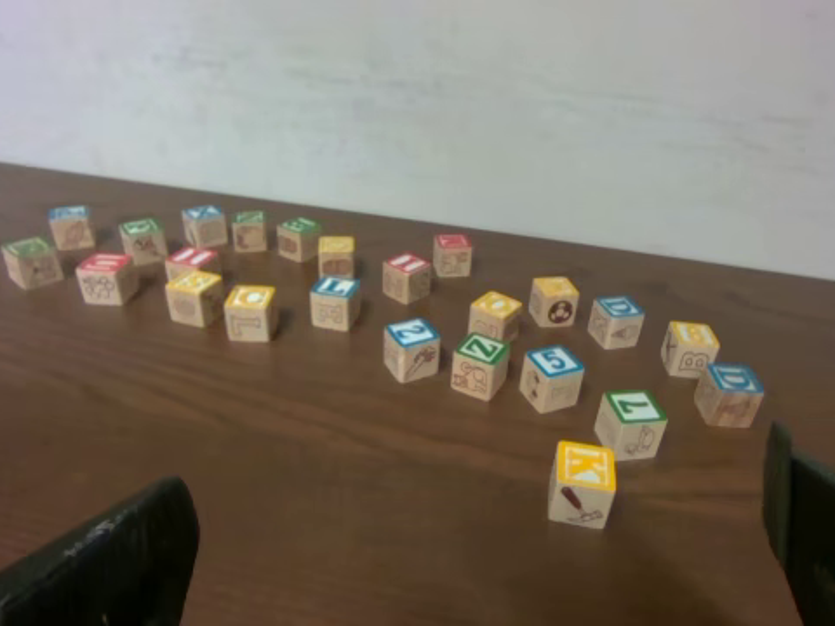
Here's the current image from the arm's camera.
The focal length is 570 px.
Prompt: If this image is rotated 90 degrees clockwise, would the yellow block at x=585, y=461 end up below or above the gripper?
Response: below

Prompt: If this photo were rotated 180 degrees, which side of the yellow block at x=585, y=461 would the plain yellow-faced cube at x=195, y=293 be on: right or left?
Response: right

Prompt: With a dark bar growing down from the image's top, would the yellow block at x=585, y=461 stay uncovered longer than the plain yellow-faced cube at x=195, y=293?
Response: yes

